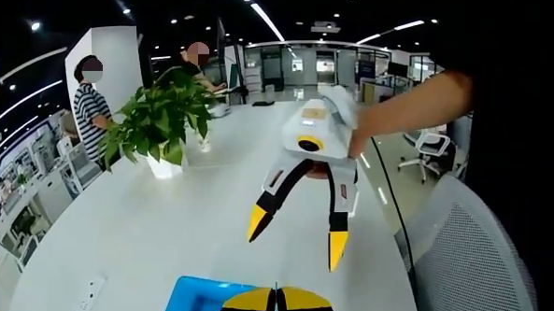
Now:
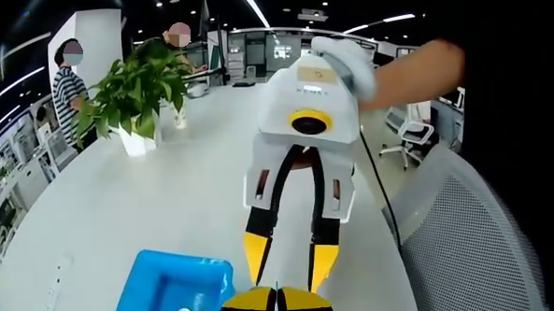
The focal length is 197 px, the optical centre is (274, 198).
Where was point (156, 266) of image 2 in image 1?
[194, 289]
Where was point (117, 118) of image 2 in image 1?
[145, 146]
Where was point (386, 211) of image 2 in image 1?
[400, 236]
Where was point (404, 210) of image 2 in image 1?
[415, 235]
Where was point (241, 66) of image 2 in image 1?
[259, 80]
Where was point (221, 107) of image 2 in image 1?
[243, 129]
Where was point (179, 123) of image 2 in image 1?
[204, 147]
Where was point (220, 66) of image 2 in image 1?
[238, 85]
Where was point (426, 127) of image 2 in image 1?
[442, 138]
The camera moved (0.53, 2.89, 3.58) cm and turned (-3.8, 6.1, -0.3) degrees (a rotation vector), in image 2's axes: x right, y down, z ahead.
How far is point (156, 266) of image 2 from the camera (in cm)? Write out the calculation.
In image 1: (194, 289)
Lens distortion: too large to triangulate
Depth ≈ 20.3 cm
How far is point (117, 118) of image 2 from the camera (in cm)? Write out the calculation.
In image 1: (145, 146)
Lens distortion: too large to triangulate
Depth ≈ 33.0 cm
